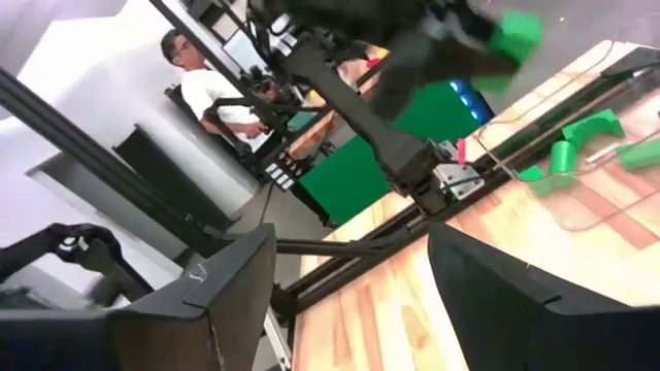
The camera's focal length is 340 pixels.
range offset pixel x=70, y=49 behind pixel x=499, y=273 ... 11.4 ft
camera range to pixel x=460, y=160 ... 2.0 ft
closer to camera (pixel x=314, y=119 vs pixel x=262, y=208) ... pixel x=314, y=119
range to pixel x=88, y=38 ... 11.7 ft
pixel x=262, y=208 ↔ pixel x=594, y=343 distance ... 13.1 ft
